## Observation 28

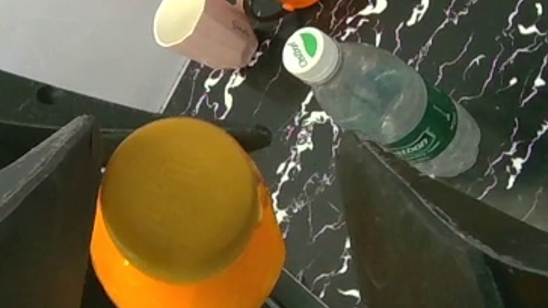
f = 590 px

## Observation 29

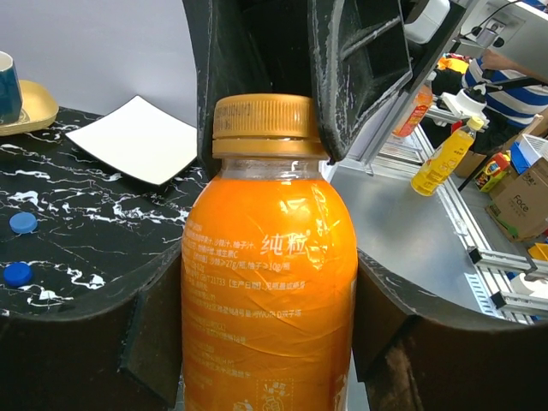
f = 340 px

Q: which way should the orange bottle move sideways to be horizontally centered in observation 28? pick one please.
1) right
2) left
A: 1)
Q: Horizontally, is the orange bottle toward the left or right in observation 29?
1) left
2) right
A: 2)
